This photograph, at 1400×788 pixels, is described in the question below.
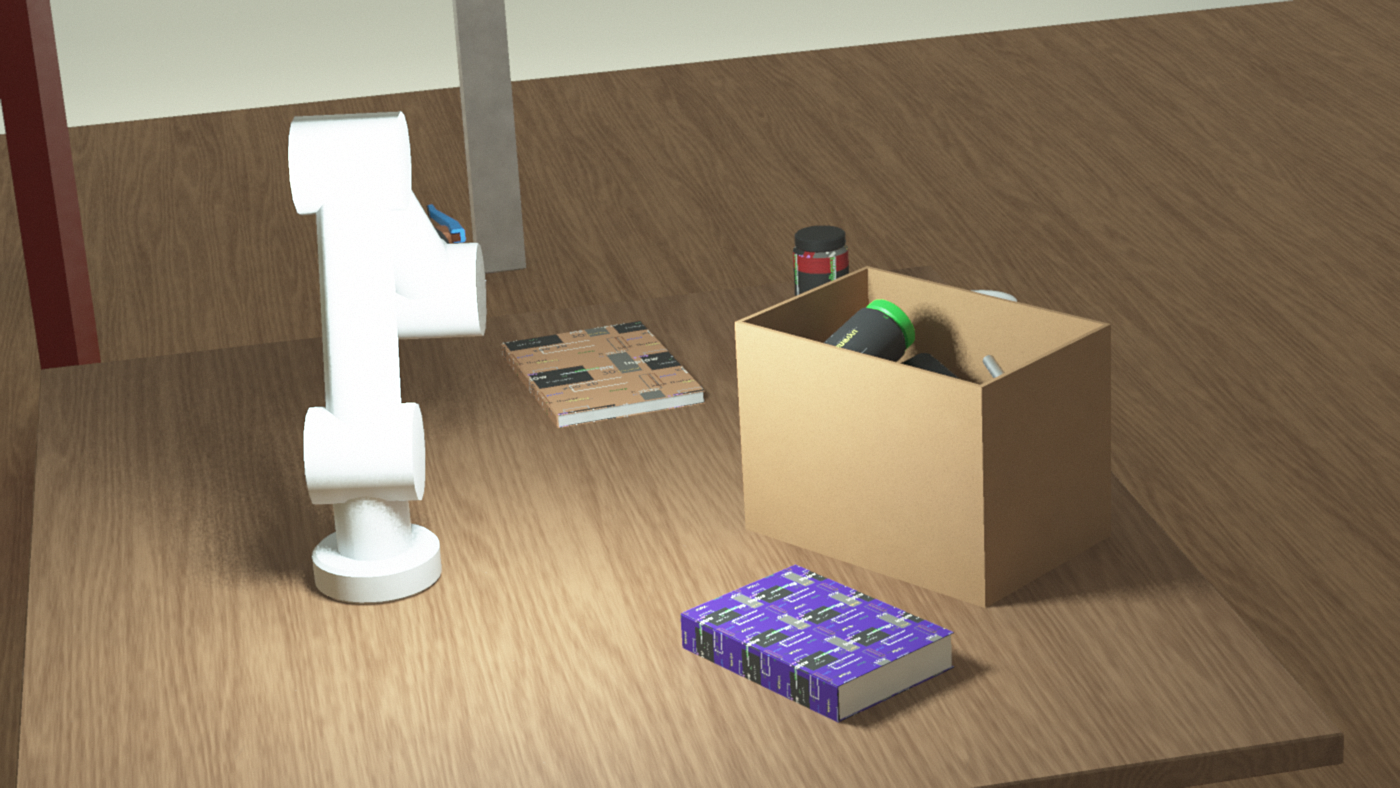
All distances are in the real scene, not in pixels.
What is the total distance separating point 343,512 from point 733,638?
42.7 centimetres

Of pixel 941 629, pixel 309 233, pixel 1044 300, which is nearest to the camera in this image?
pixel 941 629

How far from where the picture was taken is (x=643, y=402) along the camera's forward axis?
308.8 centimetres

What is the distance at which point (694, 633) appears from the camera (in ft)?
8.296

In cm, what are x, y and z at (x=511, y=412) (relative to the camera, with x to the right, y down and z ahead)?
(-21.0, 2.1, 311.5)

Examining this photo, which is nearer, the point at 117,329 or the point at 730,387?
the point at 730,387

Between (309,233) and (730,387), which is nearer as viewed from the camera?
(730,387)

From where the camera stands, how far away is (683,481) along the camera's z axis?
9.540ft

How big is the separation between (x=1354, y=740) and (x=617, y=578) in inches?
60.07

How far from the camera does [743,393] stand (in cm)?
272.9

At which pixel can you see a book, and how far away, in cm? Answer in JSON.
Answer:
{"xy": [601, 374], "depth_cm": 316.8}

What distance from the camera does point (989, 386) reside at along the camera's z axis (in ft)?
8.272

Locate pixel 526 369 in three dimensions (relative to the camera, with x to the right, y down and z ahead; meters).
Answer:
(-0.198, -0.028, 3.196)

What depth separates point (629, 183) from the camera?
6.423 meters

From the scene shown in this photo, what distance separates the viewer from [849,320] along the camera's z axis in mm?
2737

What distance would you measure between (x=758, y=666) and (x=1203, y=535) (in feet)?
7.035

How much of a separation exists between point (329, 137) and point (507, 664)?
1.719ft

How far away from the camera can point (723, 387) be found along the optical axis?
124.07 inches
